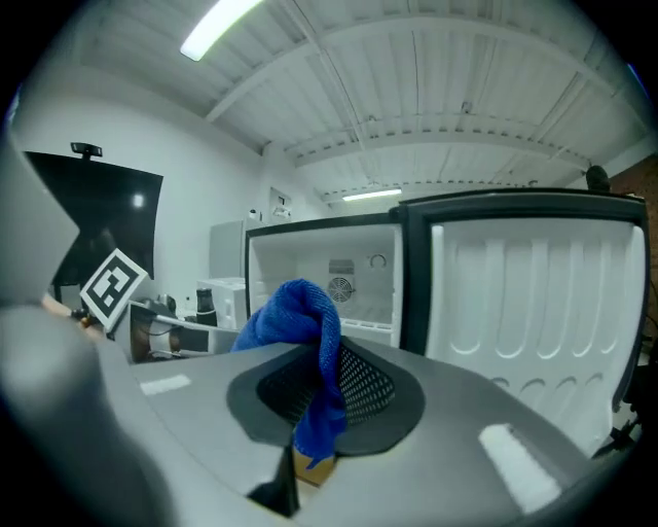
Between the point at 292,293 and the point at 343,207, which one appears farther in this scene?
the point at 343,207

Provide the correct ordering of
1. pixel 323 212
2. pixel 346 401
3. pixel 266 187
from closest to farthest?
pixel 346 401
pixel 266 187
pixel 323 212

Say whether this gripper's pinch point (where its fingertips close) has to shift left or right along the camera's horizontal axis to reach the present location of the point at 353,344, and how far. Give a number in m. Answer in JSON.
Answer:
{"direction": "right", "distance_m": 0.020}

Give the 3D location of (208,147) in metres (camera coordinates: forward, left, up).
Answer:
(1.273, 1.430, 1.297)

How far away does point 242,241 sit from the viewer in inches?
48.54

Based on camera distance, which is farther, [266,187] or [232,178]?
[266,187]

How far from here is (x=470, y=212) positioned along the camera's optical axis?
144 millimetres

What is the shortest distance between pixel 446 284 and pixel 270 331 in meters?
0.20

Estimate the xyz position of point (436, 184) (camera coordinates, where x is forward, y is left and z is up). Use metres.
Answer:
(2.877, -2.317, 1.671)

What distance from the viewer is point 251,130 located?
65.47 inches

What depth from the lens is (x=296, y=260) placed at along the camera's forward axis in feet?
1.90

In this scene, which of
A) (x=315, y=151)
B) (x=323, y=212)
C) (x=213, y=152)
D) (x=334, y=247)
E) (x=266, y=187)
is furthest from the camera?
(x=323, y=212)

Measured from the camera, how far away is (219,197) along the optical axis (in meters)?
1.50

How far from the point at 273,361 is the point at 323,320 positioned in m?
0.04

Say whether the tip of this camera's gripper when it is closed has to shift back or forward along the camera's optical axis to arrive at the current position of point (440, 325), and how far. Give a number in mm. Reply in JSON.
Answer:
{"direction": "forward", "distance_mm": 56}

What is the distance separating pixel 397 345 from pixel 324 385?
0.20 metres

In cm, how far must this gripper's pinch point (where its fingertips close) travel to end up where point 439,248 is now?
16.0

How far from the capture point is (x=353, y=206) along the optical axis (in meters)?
3.94

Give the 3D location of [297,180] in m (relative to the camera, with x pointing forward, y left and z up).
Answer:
(2.624, 0.627, 1.448)

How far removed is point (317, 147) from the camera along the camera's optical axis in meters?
2.23

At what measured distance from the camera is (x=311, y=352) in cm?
9.0

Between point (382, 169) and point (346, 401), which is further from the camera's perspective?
point (382, 169)

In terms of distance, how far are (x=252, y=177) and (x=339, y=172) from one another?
169.9cm

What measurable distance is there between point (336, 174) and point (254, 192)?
68.43 inches

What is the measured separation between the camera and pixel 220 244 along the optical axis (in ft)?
4.40

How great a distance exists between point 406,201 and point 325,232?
166 mm

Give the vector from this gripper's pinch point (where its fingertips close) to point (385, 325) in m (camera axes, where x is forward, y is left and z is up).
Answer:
(0.195, -0.118, -0.084)
